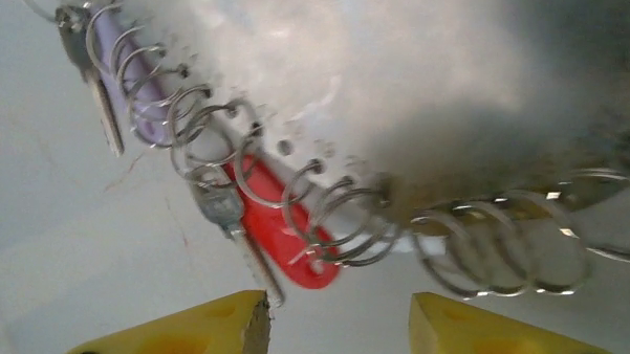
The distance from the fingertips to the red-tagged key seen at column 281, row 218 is 3.7cm.
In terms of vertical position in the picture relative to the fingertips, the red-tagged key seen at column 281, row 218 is further up.
